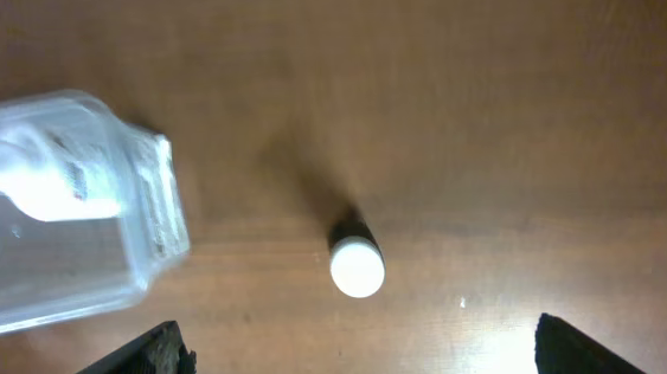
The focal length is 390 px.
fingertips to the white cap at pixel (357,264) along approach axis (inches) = 5
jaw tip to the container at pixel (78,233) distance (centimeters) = 33
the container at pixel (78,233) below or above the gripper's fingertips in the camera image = above
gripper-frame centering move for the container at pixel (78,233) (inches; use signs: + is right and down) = (-9, 4)
